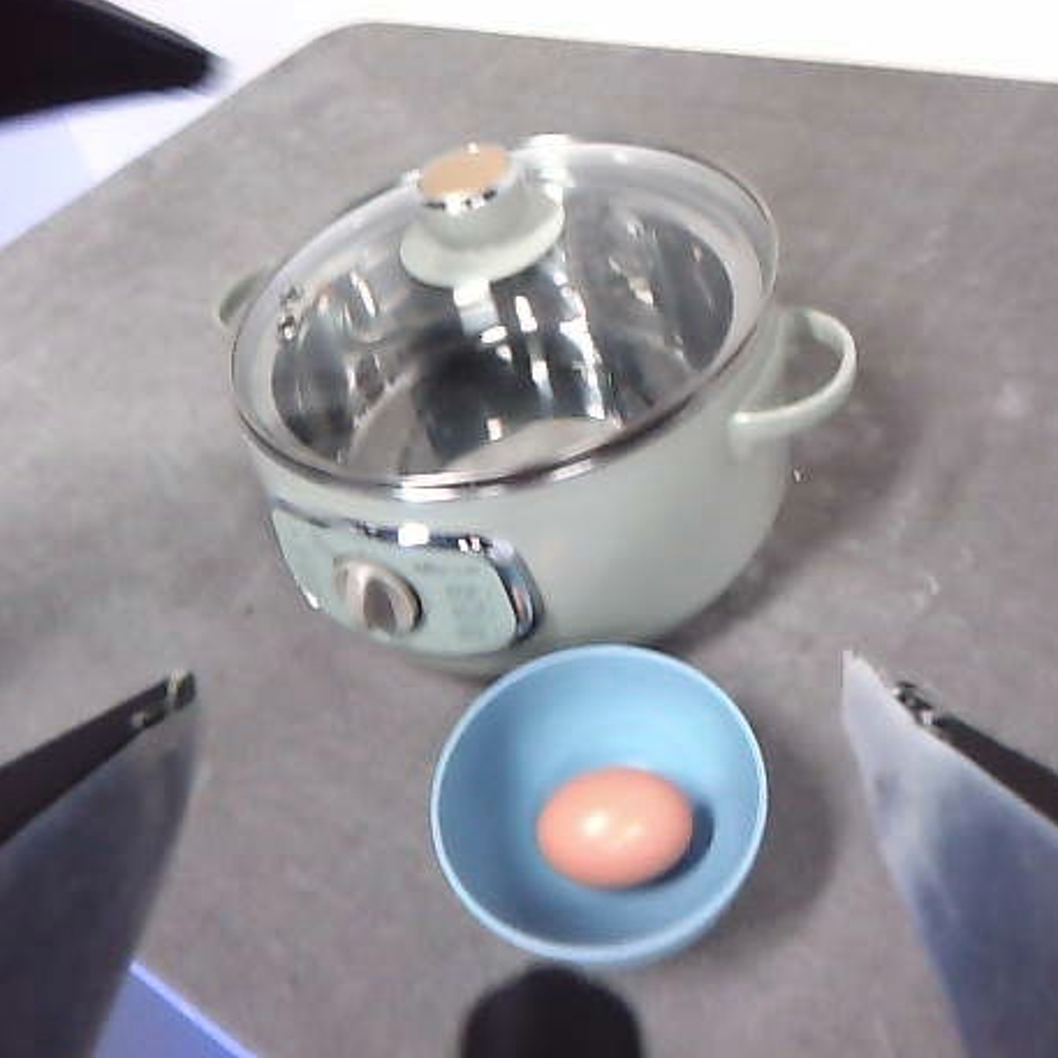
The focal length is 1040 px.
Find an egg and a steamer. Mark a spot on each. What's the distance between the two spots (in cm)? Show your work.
Egg: at (614, 825), depth ≈ 37.9 cm
Steamer: at (633, 503), depth ≈ 39.1 cm
Offset in the image plane ≈ 11.7 cm
Depth offset = 39.1 − 37.9 = 1.2 cm
Distance = √(offset in the image plane² + depth offset²) = √(11.7² + 1.2²) = 11.8 cm
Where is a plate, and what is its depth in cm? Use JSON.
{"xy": [471, 806], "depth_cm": 39.8}
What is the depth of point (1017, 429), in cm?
52.6
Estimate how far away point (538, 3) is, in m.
0.954
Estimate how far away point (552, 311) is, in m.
0.535
